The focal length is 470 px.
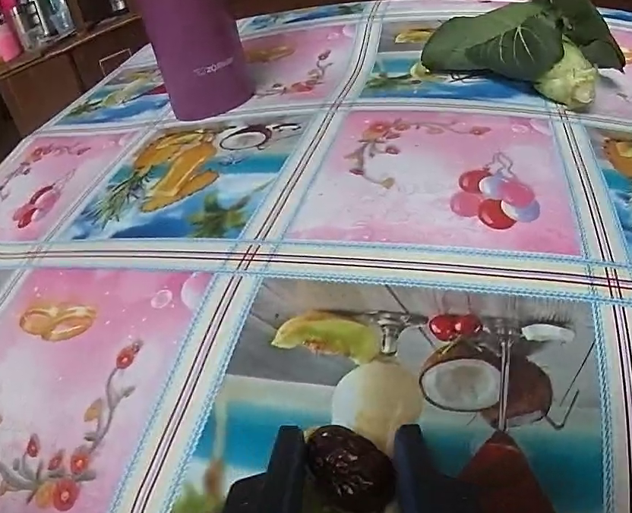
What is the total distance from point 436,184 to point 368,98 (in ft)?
0.38

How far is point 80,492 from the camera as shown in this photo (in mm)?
128

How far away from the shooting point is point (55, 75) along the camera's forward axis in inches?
47.82

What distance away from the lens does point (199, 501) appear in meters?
0.12

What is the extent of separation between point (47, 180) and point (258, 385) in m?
0.27

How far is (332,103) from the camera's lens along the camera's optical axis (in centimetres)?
30.2

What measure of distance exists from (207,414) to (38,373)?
9.0cm

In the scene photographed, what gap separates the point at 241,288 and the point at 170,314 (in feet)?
0.10

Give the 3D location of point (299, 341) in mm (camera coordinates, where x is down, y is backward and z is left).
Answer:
(29, -158, 6)

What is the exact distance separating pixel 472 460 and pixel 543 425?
25mm

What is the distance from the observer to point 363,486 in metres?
0.11

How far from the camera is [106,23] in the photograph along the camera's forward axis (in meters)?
1.22

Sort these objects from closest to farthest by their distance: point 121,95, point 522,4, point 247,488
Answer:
point 247,488 < point 522,4 < point 121,95

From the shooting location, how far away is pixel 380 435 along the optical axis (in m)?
0.13

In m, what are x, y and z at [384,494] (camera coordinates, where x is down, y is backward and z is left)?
(0.061, -0.109, -0.017)

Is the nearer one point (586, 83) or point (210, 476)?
point (210, 476)

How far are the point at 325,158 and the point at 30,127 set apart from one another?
160.4cm

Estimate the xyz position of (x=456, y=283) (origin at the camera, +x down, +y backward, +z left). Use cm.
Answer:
(0.9, -16.5, -5.1)

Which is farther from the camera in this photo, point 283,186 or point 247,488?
point 283,186

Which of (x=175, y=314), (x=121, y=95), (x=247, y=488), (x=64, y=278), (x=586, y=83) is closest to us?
(x=247, y=488)

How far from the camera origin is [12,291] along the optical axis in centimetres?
22.1

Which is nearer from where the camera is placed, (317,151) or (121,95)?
(317,151)

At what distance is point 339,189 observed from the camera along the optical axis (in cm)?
22.2
